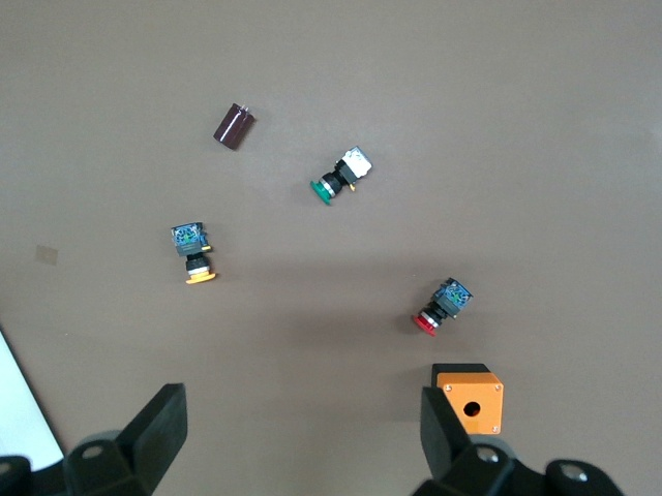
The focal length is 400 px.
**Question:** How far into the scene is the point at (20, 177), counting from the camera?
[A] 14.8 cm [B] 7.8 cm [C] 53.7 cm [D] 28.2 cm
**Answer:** [C] 53.7 cm

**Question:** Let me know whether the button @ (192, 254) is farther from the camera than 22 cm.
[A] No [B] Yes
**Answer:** [B] Yes

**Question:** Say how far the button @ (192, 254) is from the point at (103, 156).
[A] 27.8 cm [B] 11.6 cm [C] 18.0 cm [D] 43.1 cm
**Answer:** [C] 18.0 cm

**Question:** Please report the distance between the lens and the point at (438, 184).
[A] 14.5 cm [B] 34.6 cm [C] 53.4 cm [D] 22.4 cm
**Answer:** [C] 53.4 cm

